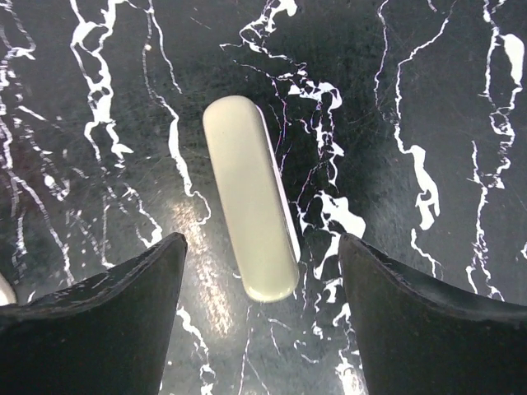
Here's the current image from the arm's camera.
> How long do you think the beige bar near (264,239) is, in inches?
About 4.1 inches.
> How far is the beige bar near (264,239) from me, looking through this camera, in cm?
15.6 centimetres from the camera.
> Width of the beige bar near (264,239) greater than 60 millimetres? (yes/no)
no
